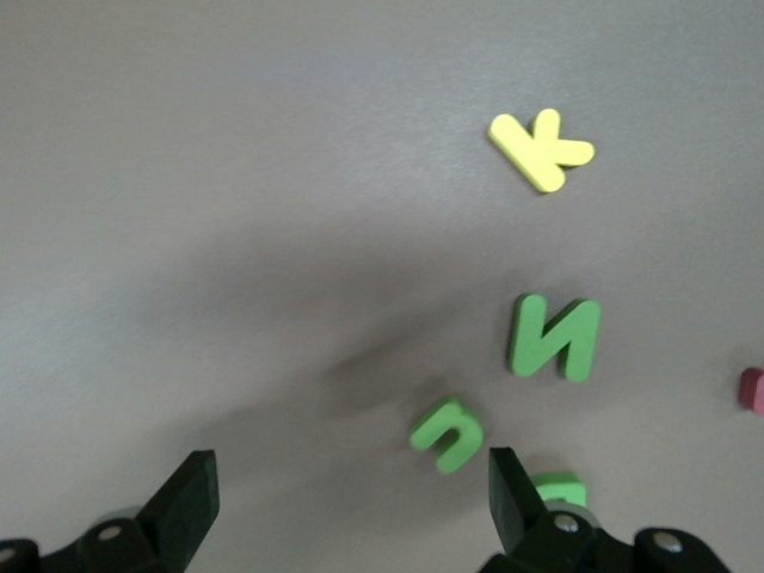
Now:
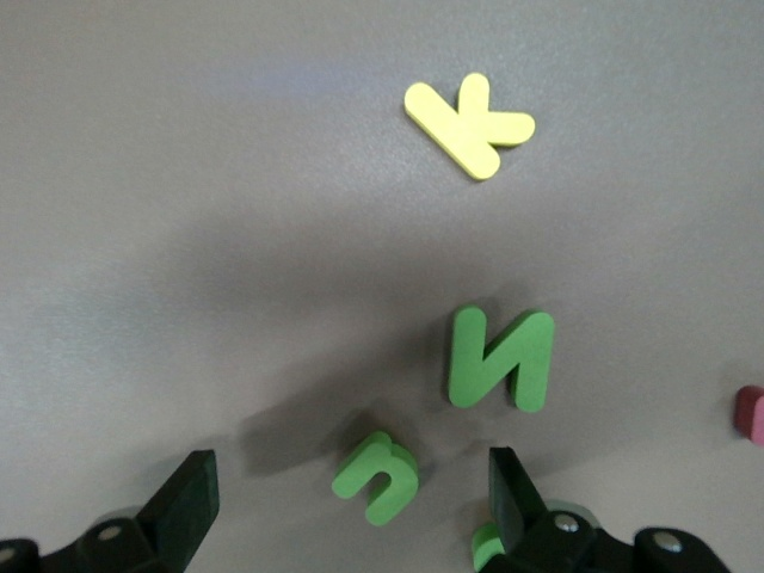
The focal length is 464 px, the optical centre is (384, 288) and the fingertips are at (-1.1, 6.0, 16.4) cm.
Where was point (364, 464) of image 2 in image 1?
[437, 422]
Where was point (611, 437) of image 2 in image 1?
[640, 406]
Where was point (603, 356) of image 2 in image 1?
[637, 338]
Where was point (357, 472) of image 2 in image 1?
[431, 428]
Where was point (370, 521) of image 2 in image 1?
[440, 469]
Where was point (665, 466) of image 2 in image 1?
[682, 431]
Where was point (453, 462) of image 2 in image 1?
[511, 422]
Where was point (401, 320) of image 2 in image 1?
[472, 303]
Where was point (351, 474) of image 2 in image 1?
[426, 430]
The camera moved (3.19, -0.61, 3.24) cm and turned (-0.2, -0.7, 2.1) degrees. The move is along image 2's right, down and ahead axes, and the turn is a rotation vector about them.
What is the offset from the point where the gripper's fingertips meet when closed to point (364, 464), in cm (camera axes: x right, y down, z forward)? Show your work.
Match in image 1: (437, 422)
Lens distortion: small
Without the rotation = (437, 422) rotated by (0.2, 0.7, -2.1) degrees = (448, 418)
Shift in x = 448 − 364 = 84 px
Pixels from centre = 448 − 384 = 64 px
Depth = (focal length × move right − pixels from centre × move ahead) / shift = (464 × 3.19 − 64 × 3.24) / 84 = (1480.16 − 207.36) / 84 = 1272.8 / 84 = 15.2 cm
Right of the camera = (x − centre x) × depth / focal length = (364 − 384) × 15.2 / 464 = -0.7 cm
Down from the camera = (y − centre y) × depth / focal length = (464 − 288) × 15.2 / 464 = 5.8 cm
From the fingertips = (right, down, depth) − fingertips = (-0.7, 5.8, 15.2) − (-1.1, 6.0, 16.4) = (0.4, -0.2, -1.2) cm
Between the fingers? yes
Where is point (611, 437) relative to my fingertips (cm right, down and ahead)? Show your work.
Match in image 1: (640, 406)
Lens distortion: small
Without the rotation = (640, 406) rotated by (0.2, 0.7, -2.1) degrees = (651, 395)
Shift in y = 395 − 437 = -42 px
Pixels from centre = 395 − 288 = 107 px
Depth = (focal length × move down − pixels from centre × move ahead) / shift = (464 × (-0.61) − 107 × 3.24) / (-42) = (-283.04 − 346.68) / (-42) = -629.72 / (-42) = 15.0 cm
Right of the camera = (x − centre x) × depth / focal length = (611 − 384) × 15.0 / 464 = 7.3 cm
Down from the camera = (y − centre y) × depth / focal length = (437 − 288) × 15.0 / 464 = 4.8 cm
From the fingertips = (right, down, depth) − fingertips = (7.3, 4.8, 15.0) − (-1.1, 6.0, 16.4) = (8.4, -1.2, -1.4) cm
Between the fingers? no
